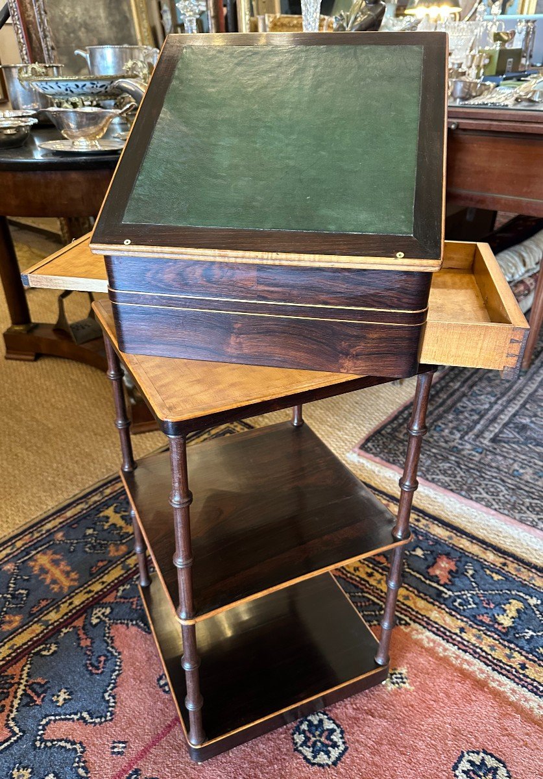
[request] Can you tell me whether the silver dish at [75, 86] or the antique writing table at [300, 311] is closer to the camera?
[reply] The antique writing table
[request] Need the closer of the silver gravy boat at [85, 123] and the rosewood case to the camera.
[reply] The rosewood case
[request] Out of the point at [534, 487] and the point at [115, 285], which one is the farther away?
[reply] The point at [534, 487]
